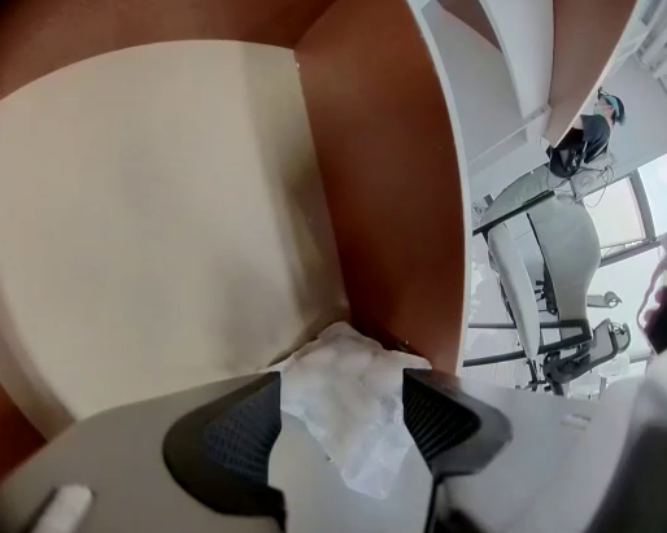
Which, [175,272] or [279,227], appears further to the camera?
[279,227]

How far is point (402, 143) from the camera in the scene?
0.081 metres

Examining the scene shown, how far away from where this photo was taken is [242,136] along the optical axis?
0.124 meters

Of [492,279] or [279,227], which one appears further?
[492,279]

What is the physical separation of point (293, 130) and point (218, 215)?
86 mm

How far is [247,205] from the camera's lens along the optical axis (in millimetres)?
127

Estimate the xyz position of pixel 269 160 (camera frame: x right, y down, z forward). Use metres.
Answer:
(-0.048, -0.079, 0.134)

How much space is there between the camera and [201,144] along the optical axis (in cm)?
11.0

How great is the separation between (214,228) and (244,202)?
2.7 cm

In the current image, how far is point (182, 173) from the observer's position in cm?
10.3

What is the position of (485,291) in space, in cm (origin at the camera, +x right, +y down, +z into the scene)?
(142.6, 21.8, 152.1)

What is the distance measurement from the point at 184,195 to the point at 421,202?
137mm

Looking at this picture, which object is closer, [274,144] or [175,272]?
[175,272]

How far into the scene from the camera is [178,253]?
0.101 meters

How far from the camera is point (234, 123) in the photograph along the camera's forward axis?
0.396 ft

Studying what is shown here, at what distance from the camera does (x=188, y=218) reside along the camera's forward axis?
0.347 feet

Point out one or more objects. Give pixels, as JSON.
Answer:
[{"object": "crumpled paper", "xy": [351, 414]}, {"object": "drawer", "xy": [380, 157]}]
